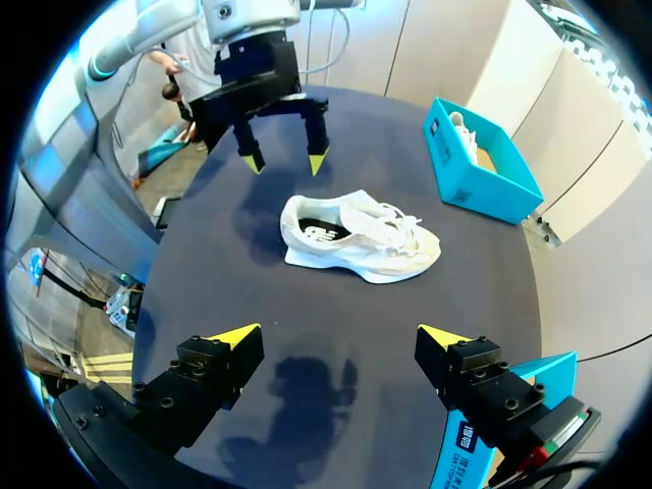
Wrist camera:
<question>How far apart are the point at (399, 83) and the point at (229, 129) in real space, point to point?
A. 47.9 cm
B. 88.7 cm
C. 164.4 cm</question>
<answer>C</answer>
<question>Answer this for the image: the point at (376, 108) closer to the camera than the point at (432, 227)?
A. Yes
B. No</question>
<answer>B</answer>
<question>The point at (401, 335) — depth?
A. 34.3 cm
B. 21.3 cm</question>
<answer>A</answer>
